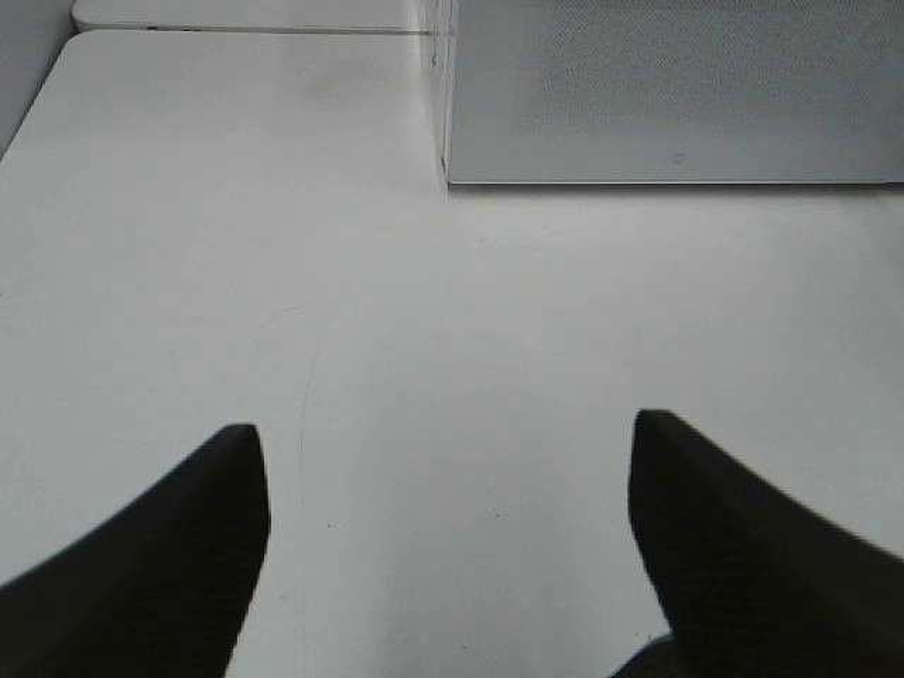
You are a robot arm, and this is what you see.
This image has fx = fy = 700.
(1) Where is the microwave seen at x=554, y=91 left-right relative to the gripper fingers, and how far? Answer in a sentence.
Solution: I need to move sideways to line up with the microwave seen at x=554, y=91, and the move is 8.1 centimeters to the right.
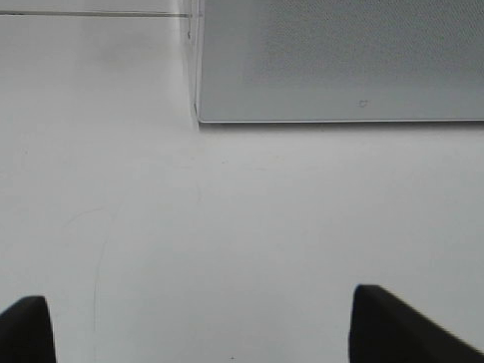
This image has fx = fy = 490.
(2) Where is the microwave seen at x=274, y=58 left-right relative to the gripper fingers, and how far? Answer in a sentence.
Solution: I need to move sideways to line up with the microwave seen at x=274, y=58, and the move is 7.6 centimeters to the right.
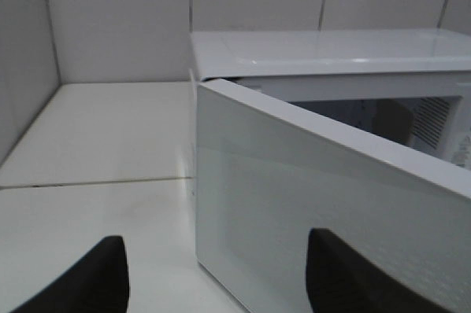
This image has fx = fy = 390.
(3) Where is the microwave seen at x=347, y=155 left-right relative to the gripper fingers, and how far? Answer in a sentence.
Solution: I need to move sideways to line up with the microwave seen at x=347, y=155, and the move is 8.7 centimeters to the right.
